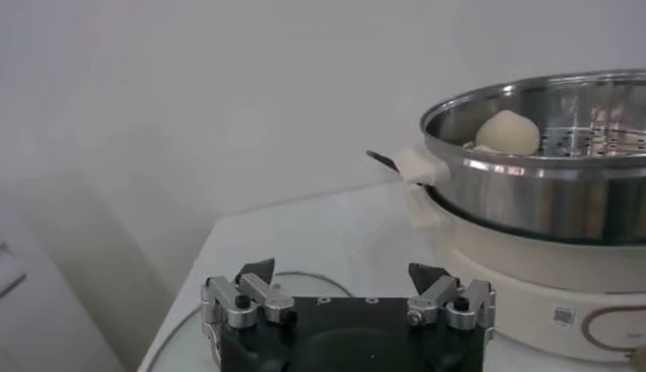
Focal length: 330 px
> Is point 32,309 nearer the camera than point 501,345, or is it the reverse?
point 501,345
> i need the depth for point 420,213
approx. 37.5 cm
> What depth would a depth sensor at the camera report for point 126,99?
approx. 66.1 cm
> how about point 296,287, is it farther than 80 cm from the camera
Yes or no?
no
